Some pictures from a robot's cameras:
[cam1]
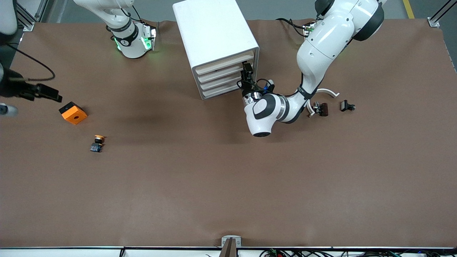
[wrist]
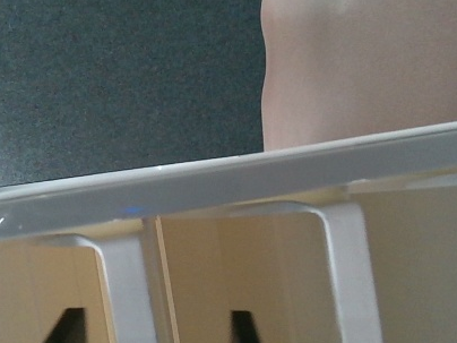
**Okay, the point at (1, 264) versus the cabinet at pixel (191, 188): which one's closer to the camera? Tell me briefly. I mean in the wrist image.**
the cabinet at pixel (191, 188)

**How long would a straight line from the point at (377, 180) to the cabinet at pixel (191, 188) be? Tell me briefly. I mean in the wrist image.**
I get 5.4 centimetres.

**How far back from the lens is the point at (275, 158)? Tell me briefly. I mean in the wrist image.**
About 12.4 centimetres.

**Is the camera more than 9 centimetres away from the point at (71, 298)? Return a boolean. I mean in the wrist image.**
True

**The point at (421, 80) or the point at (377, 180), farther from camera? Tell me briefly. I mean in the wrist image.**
The point at (421, 80), by depth.

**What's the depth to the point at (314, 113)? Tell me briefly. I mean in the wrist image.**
39.7 centimetres or so.

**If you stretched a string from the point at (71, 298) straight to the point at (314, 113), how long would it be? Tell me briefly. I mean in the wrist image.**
approx 27.7 centimetres

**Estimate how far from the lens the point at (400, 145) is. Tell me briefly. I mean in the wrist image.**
The camera is 12.9 centimetres from the point at (400, 145).

